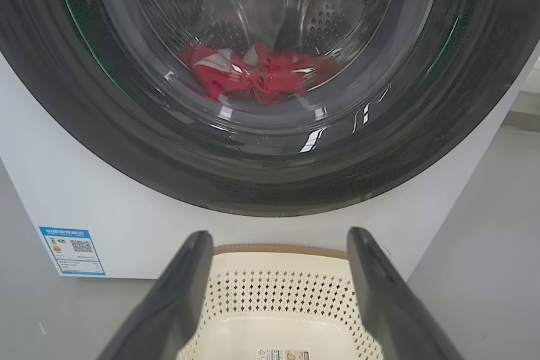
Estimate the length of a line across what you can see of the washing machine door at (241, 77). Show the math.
Real size ≈ 46.1 cm
Edge pixels: (19, 77), (516, 77)
Apparent size = 516 - 19 = 497 px
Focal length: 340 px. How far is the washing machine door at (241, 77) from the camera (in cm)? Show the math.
Distance = focal length × real size / apparent size = 340 × 46.1 / 497 = 31.5 cm
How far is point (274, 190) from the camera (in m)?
0.40
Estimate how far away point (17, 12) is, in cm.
27.1
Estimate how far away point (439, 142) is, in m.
0.36
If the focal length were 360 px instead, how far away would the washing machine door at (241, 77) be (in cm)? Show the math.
Distance = focal length × real size / apparent size = 360 × 46.1 / 497 = 33.4 cm
